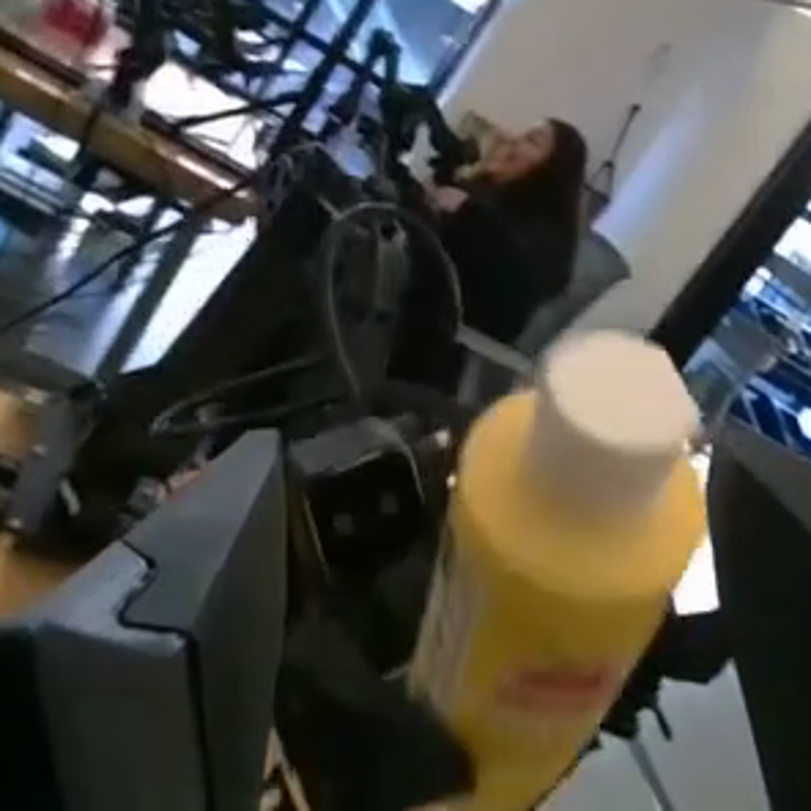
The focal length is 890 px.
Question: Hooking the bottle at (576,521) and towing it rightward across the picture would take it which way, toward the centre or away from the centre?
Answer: away from the centre

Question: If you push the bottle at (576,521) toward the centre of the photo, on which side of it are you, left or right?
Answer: right

